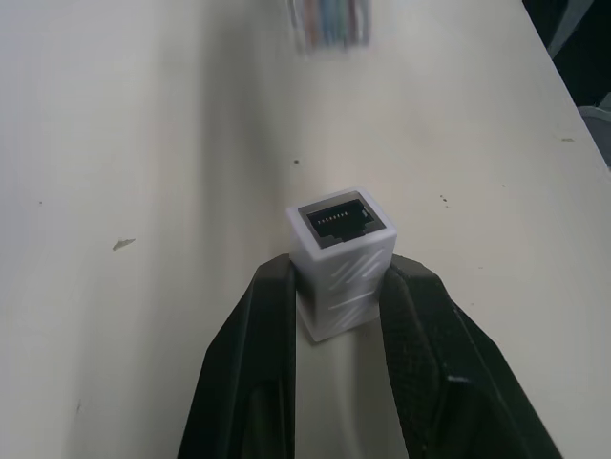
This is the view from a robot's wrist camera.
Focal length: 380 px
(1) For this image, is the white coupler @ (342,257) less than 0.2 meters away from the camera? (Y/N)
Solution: Y
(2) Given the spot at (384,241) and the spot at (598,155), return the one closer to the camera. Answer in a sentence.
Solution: The spot at (384,241) is closer to the camera.
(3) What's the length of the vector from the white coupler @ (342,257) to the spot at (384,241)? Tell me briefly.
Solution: Around 0.010 meters, point to point.
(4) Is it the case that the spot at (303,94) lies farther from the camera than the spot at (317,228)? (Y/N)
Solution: Y
